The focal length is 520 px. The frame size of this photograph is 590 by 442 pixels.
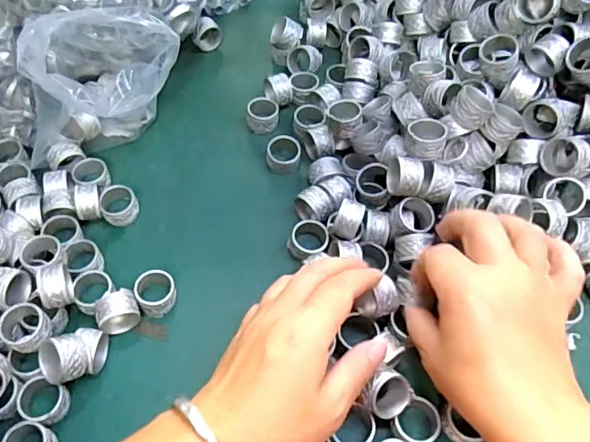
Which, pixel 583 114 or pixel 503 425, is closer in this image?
pixel 503 425

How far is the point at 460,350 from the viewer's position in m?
0.273

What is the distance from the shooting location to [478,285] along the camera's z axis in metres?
0.278

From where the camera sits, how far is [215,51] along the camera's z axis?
19.81 inches

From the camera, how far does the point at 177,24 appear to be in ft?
1.425

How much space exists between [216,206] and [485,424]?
24.1 cm

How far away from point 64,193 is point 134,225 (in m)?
0.056

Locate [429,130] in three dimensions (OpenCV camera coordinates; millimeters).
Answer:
(95, -64, 373)

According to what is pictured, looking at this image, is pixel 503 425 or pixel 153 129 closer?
pixel 503 425

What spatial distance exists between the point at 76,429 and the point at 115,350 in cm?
5.2

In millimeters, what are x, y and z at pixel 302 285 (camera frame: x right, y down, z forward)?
(4, 37, 296)

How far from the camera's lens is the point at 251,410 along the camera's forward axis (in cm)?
24.9

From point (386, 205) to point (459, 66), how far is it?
129mm

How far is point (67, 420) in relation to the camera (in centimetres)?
31.5

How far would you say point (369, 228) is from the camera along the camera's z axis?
377 mm

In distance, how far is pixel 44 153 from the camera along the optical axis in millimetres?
402

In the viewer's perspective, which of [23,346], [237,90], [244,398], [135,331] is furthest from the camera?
[237,90]

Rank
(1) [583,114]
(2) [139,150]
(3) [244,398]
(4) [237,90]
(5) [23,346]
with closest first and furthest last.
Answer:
1. (3) [244,398]
2. (5) [23,346]
3. (1) [583,114]
4. (2) [139,150]
5. (4) [237,90]

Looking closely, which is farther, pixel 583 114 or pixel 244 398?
pixel 583 114

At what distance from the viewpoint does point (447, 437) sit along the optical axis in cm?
32.0

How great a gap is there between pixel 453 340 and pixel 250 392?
0.109m

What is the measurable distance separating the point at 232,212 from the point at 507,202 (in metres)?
0.195

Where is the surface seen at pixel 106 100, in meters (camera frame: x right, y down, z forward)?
(-0.137, -0.088, 0.370)
